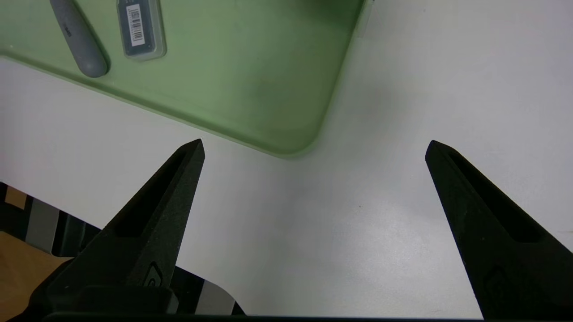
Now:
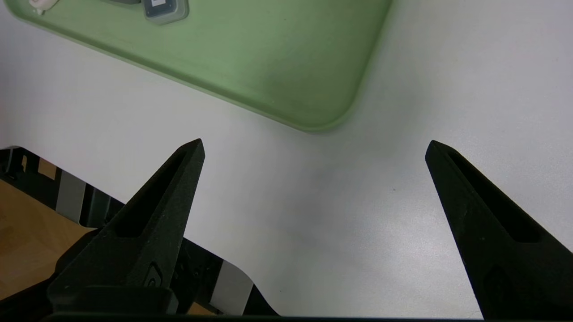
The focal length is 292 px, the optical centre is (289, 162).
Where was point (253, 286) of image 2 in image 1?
[235, 304]
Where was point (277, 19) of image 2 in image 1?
[249, 57]
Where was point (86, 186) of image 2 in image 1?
[59, 215]
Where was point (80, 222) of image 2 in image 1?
[53, 252]
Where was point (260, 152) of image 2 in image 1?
[238, 177]
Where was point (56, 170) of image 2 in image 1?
[26, 199]
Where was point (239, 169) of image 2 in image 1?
[219, 193]
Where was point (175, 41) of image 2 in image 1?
[154, 76]
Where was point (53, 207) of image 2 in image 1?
[23, 238]
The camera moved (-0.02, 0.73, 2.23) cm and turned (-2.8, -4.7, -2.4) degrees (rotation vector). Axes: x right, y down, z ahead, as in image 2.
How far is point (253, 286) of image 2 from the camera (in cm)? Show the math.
Match in image 1: (235, 304)
Lens distortion: small
With the camera's turn undone = (235, 304) rotated by (2.8, 4.7, 2.4) degrees = (255, 283)
Parallax in y = 283 - 286 = -3 px, too small to triangulate
Depth by eye ≈ 36.7 cm
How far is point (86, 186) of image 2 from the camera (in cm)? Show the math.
Match in image 1: (59, 215)
Lens distortion: small
With the camera's turn undone = (59, 215) rotated by (2.8, 4.7, 2.4) degrees = (95, 189)
Parallax in x = 95 - 86 = 9 px, too small to triangulate
Depth by eye ≈ 44.6 cm
